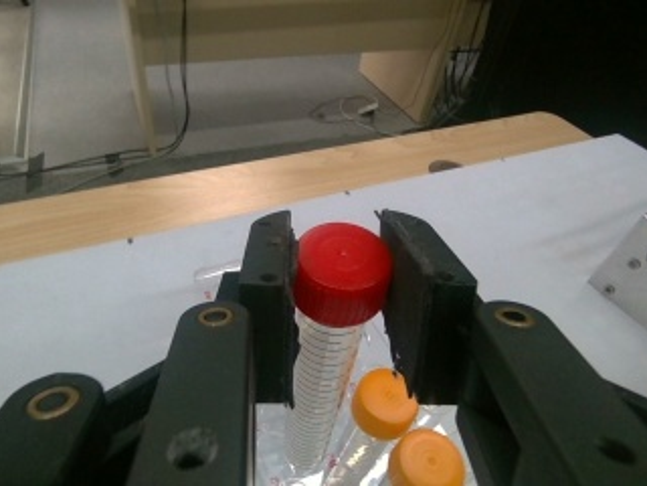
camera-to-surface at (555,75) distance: 1.26 metres.
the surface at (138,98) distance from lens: 1.47 metres.
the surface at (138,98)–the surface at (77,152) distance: 0.31 metres.
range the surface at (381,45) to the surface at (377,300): 1.72 metres.
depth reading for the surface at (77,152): 1.53 metres.
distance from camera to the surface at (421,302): 0.08 metres.
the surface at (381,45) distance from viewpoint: 1.64 metres.
